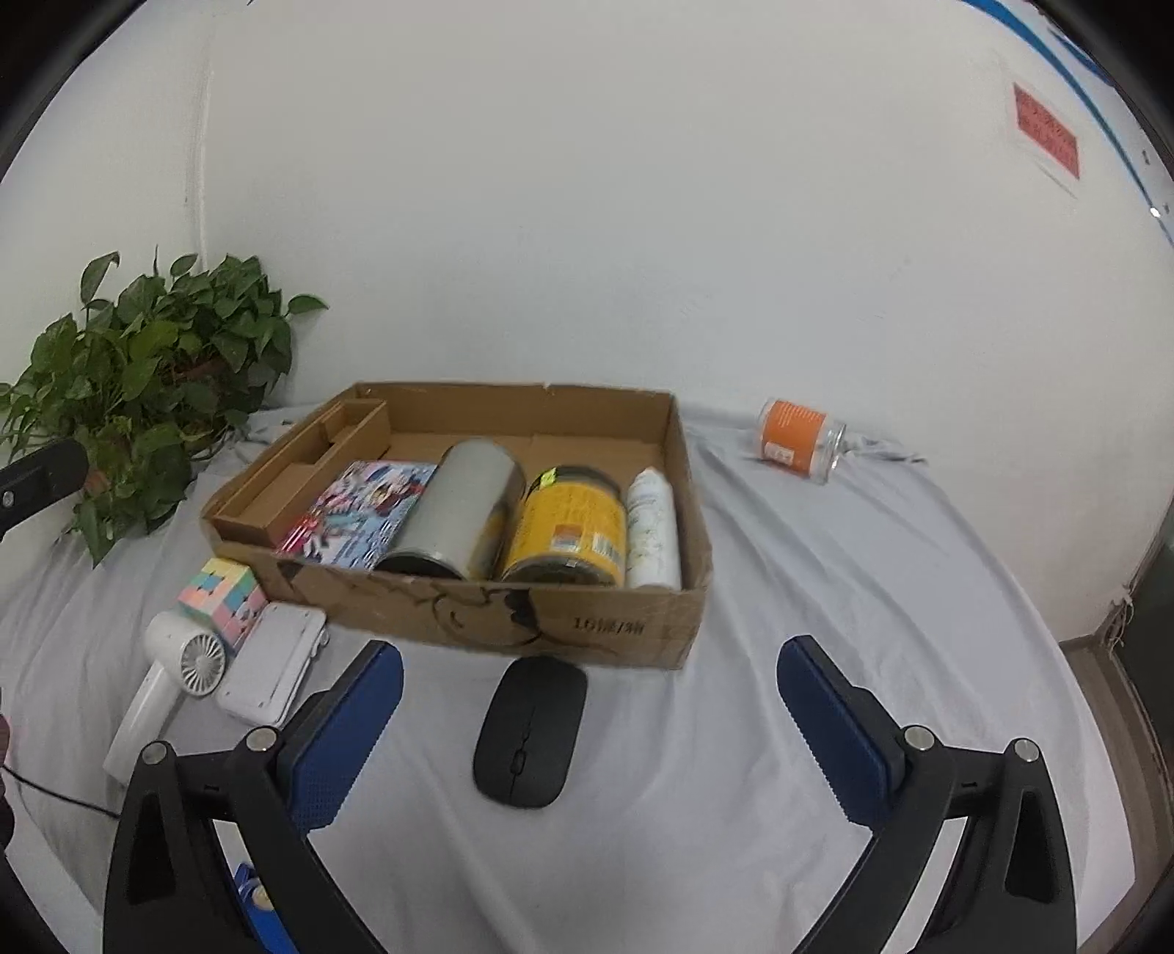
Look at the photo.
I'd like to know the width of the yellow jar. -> 6.8cm
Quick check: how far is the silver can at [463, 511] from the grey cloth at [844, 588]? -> 31.4cm
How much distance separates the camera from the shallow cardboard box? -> 26.1cm
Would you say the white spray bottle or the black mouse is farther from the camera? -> The white spray bottle
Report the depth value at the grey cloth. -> 34.0cm
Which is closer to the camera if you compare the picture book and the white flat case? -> The white flat case
